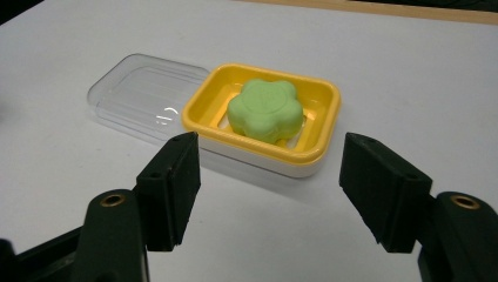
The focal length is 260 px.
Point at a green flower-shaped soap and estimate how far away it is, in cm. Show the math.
Pixel: (267, 108)
Opposite edges: (227, 109), (302, 113)
Size in the image = √((302 − 227)² + (113 − 109)²) = 75 px
Real size ≈ 6.3 cm
Distance from the camera = focal length × real size ÷ size in the image = 260 × 6.3 ÷ 75 = 21.8 cm
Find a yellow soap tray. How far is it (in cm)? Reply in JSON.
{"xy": [202, 102], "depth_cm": 24.7}
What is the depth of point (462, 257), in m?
0.051
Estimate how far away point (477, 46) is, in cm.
29.7
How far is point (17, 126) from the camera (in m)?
0.295
